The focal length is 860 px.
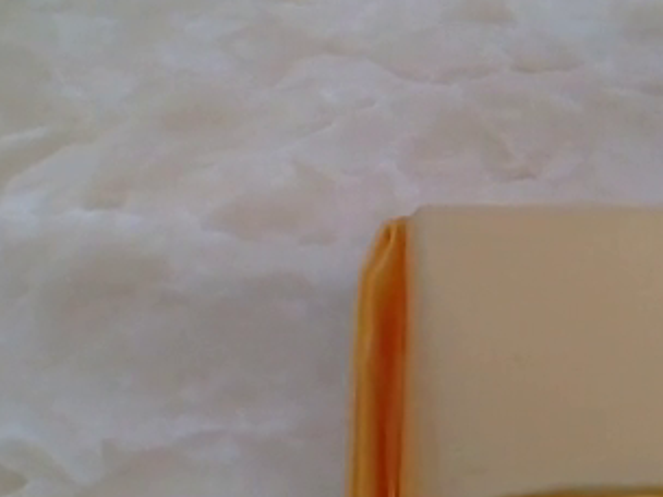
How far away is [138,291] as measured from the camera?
0.211 meters

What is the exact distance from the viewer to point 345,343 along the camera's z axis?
7.73 inches

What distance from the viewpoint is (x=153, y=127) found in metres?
0.250

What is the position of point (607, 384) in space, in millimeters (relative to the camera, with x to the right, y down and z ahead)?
(21, 10, 63)

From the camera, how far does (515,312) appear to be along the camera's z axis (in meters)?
0.068

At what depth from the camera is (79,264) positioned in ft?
0.716

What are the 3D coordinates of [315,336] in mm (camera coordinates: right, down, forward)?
(-4, 21, 198)

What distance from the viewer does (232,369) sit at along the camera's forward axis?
0.194 metres

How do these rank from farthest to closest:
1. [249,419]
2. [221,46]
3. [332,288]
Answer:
[221,46]
[332,288]
[249,419]

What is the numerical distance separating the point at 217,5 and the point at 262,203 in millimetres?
90

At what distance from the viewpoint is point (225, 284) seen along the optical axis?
8.28 inches

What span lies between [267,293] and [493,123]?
0.271 ft

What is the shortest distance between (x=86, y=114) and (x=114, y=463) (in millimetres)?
114

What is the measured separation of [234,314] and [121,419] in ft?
0.116

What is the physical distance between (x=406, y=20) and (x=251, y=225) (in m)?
0.094

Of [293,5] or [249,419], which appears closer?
[249,419]

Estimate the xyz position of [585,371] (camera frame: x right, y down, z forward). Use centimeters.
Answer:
(1.9, 0.9, 6.4)

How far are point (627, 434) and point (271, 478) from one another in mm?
126

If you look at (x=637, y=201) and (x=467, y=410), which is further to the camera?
(x=637, y=201)

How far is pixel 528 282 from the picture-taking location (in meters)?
0.070

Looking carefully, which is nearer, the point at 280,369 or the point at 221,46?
the point at 280,369

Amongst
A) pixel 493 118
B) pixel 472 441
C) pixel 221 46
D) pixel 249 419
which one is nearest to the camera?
pixel 472 441

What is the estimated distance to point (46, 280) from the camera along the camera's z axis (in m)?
0.216
